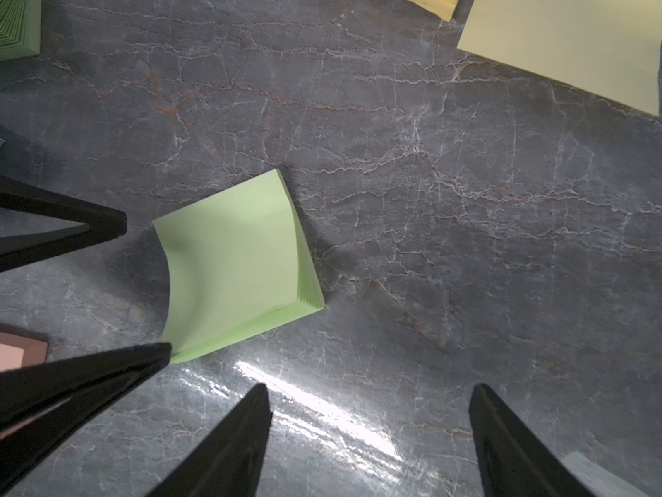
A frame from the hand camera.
> Does a tool sliding straight from the green page at (x=243, y=275) to the curled yellow page at (x=591, y=44) move toward the image's right edge?
Yes
> Do you disagree or agree: the gripper isn't to the right of the curled yellow page at (x=591, y=44) in the wrist camera image.
Agree
> Cropping slivers off the image's upper edge, which object is lost sooner, the curled yellow page at (x=591, y=44) or the green page at (x=243, y=275)?
The curled yellow page
